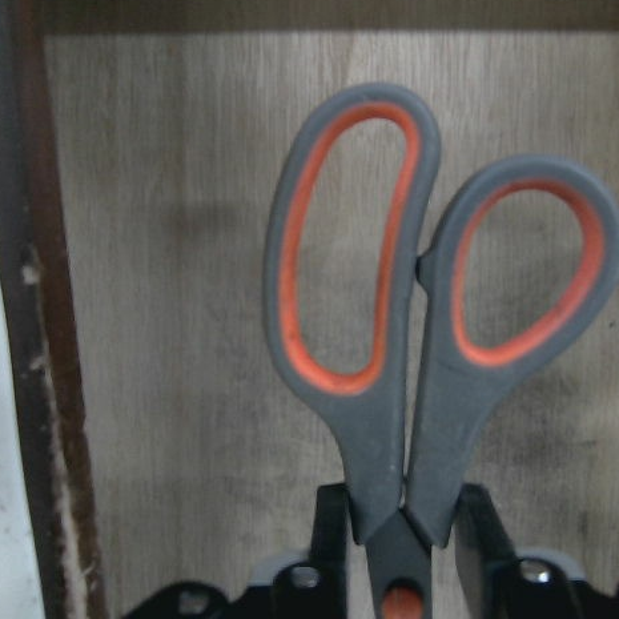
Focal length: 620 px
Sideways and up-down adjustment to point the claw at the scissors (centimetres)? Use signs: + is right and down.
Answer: (-0.1, -1.0)
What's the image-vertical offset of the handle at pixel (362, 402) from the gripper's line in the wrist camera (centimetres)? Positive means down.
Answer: -3.8
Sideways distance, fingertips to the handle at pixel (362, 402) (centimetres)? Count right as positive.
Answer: -1.0
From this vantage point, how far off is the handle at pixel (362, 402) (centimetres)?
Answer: 13.6
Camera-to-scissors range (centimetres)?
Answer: 14.3
